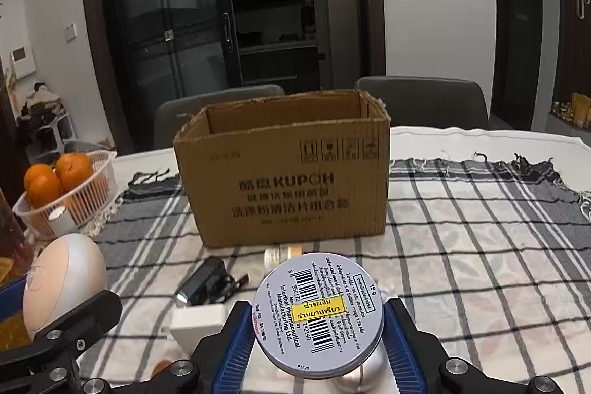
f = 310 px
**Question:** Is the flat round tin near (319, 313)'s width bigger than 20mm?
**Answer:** yes

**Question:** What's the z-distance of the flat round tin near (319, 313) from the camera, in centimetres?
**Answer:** 11.0cm

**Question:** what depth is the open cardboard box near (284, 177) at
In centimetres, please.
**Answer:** 32.5cm

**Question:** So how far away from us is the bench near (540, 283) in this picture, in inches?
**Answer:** 11.6in

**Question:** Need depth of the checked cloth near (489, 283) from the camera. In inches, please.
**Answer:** 12.1in

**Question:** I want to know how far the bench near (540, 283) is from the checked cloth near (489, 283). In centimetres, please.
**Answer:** 7.1cm

